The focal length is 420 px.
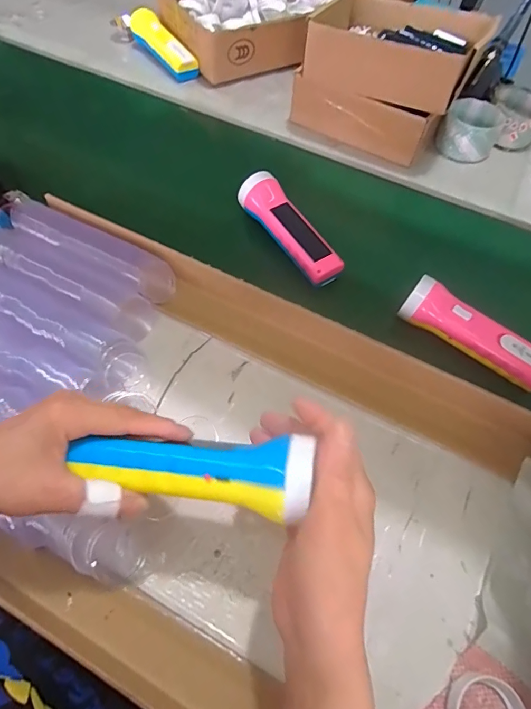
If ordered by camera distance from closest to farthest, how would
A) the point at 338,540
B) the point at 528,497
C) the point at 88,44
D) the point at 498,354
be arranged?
the point at 338,540, the point at 528,497, the point at 498,354, the point at 88,44

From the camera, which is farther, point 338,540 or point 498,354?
point 498,354

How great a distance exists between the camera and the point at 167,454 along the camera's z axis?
0.838ft

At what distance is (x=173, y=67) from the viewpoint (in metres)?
0.675

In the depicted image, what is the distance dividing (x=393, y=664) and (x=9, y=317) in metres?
0.470

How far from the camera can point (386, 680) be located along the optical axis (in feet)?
1.060

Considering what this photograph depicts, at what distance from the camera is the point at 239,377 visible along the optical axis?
1.427ft

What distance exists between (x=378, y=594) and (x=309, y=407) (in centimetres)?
19.2

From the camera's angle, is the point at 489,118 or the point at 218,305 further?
the point at 489,118

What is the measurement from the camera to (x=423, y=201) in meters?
0.595

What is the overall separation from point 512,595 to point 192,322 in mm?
386

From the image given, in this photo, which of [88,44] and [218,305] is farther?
[88,44]

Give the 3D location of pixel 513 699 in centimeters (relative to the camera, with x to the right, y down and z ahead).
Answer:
(17.5, 24.4, 29.7)

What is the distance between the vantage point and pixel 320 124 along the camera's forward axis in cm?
63.6

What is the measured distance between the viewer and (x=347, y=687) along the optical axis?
204mm

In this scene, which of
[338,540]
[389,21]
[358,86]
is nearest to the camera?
[338,540]

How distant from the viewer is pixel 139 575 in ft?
1.138

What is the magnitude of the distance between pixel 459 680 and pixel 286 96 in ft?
2.498

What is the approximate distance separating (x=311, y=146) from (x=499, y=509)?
0.548 metres

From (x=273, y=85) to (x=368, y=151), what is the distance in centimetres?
21.7

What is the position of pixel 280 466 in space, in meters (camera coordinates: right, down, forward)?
(0.009, 0.067, 0.250)

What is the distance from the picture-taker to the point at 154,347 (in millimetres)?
446

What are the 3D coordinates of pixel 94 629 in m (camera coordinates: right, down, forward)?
(-0.140, 0.226, 0.345)
